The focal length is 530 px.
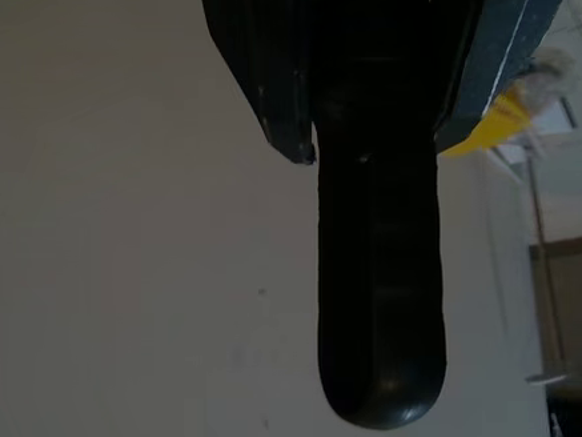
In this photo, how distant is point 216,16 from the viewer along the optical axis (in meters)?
0.071

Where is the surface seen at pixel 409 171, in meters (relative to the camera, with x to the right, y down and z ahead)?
(0.017, -0.007, 0.074)

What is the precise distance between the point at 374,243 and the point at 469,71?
0.097 ft

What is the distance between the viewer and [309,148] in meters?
0.089

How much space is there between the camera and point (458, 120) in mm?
85

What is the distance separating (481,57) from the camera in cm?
7.5

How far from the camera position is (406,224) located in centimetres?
7.3

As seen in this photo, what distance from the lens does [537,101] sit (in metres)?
1.229

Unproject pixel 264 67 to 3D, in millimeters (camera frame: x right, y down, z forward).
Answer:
(-4, -21, 73)

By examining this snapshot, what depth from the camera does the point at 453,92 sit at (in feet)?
0.263

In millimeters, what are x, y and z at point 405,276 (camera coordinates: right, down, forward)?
(16, 8, 72)

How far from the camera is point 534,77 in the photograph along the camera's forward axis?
3.852 feet

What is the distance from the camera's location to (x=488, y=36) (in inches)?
2.83

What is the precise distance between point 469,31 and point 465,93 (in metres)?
0.012
